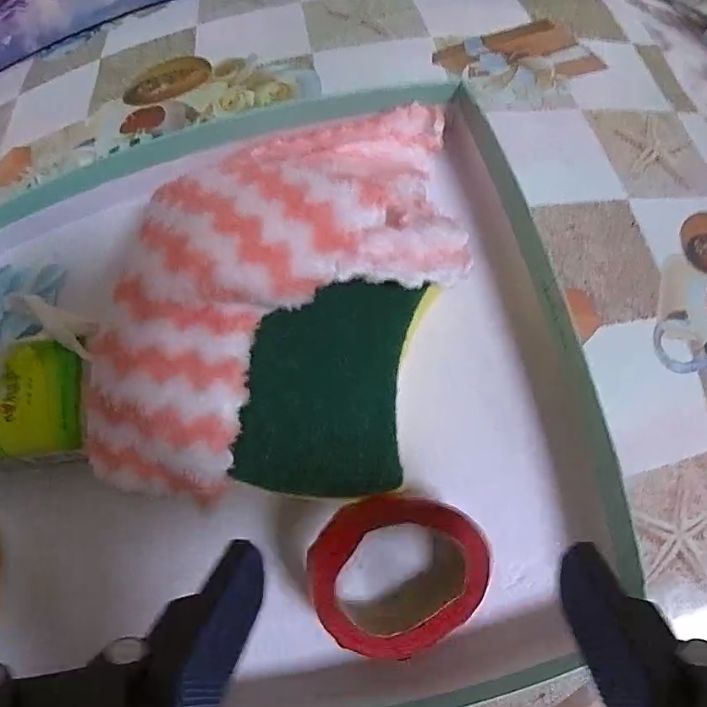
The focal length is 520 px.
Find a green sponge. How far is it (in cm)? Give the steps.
Pixel: (320, 413)
Opposite edges: (249, 372), (395, 396)
Size in the image = √((395 - 249)² + (396 - 372)²) = 148 px
Physical size ≈ 4.5 cm
Distance from the camera = focal length · physical size / size in the image = 520 · 4.5 / 148 = 15.8 cm
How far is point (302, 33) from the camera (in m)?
0.23
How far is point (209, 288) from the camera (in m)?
0.13
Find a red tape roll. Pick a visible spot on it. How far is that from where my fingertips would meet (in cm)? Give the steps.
Where the fingertips would meet: pixel (410, 551), depth ≈ 12.9 cm
Red tape roll: pixel (362, 517), depth ≈ 16.3 cm
Forward = object depth - fingertip depth = 16.3 - 12.9 = 3.4 cm
Right of the fingertips ≈ -1.5 cm
Down from the fingertips ≈ -0.2 cm
Straight-line distance = √(forward² + right² + down²) = √(3.4² + (-1.5)² + (-0.2)²) = 3.7 cm
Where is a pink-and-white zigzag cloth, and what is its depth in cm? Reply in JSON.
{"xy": [239, 238], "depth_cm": 13.3}
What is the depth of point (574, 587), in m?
0.10
